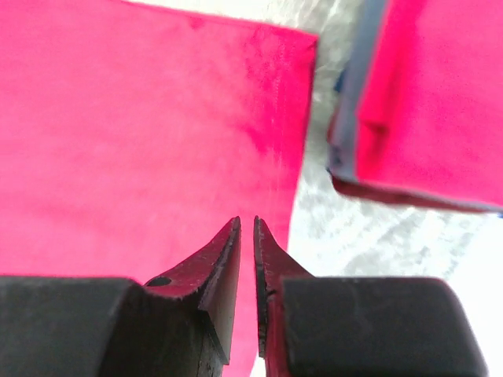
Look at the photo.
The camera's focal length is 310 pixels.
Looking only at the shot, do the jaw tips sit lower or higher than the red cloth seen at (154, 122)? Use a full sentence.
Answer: The jaw tips are lower in the shot.
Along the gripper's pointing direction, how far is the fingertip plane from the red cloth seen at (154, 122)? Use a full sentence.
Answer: Counting only the direction the gripper points, the red cloth seen at (154, 122) is ahead of the jaw tips by 3.3 in.
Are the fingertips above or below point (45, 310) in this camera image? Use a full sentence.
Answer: The fingertips appear above point (45, 310) in the camera image.
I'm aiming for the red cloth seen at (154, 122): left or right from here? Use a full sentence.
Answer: From the hand's current position, the red cloth seen at (154, 122) is to the left.
